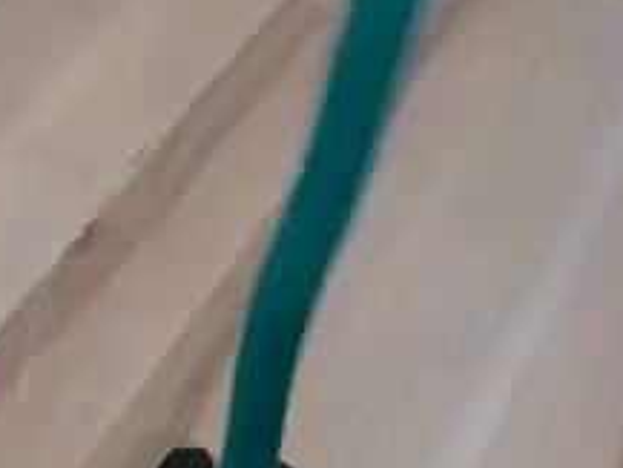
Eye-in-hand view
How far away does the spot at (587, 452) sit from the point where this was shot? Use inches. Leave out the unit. 10.8
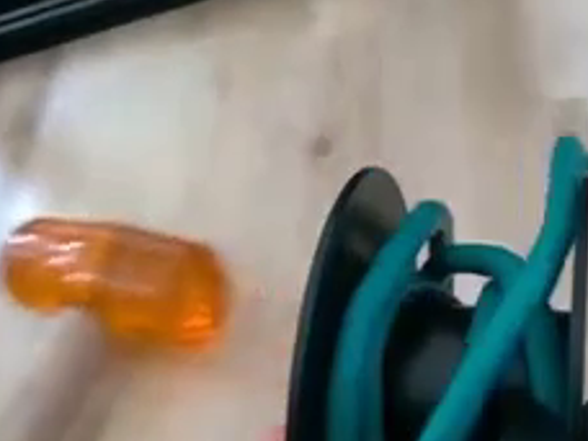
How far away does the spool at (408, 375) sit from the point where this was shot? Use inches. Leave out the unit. 4.6
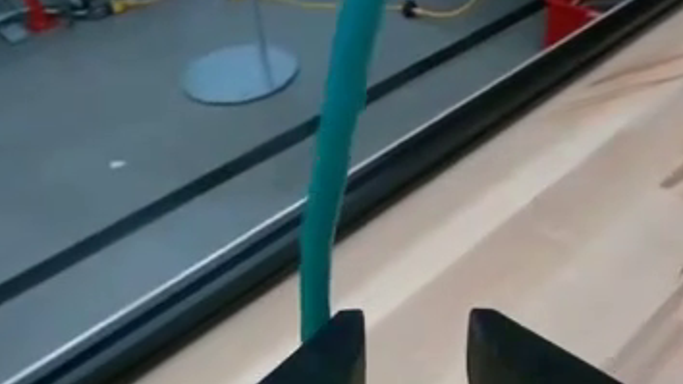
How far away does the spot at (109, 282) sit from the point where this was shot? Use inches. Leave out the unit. 57.1
